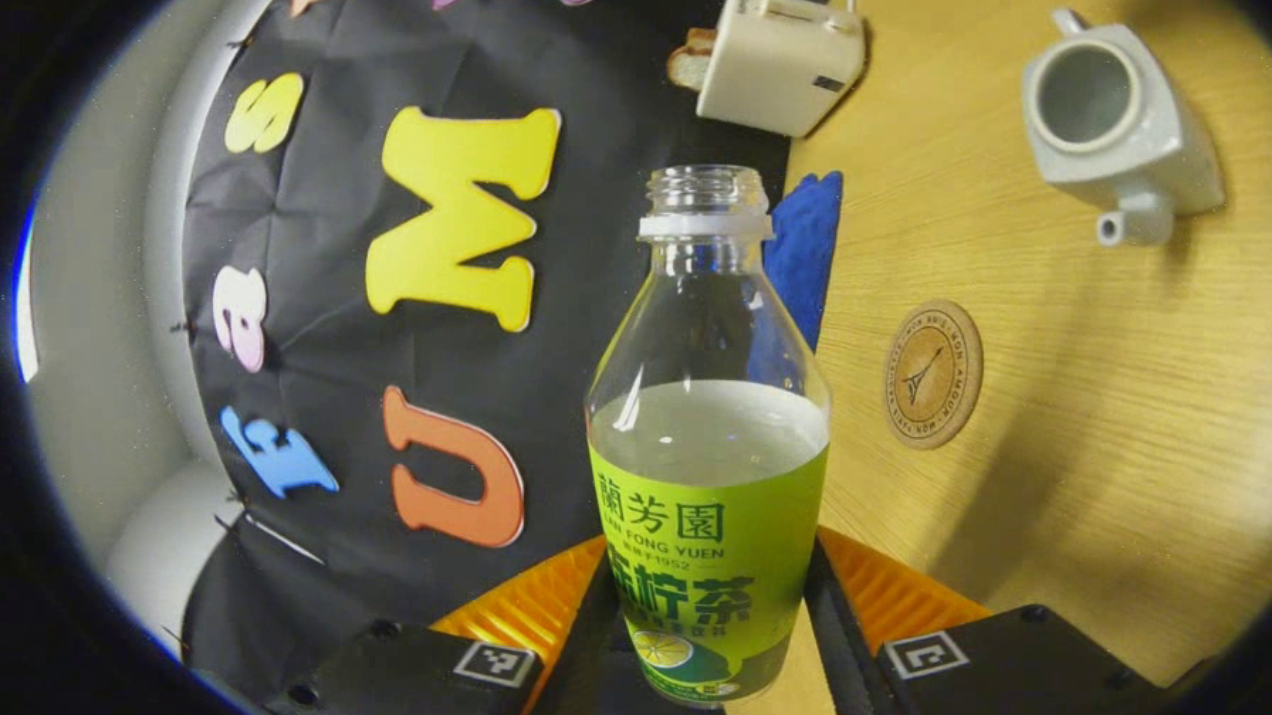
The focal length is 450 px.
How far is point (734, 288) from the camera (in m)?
0.094
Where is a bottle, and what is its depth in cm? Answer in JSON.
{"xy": [707, 405], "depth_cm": 8.7}
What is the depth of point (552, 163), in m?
0.525
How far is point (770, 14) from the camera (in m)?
0.323
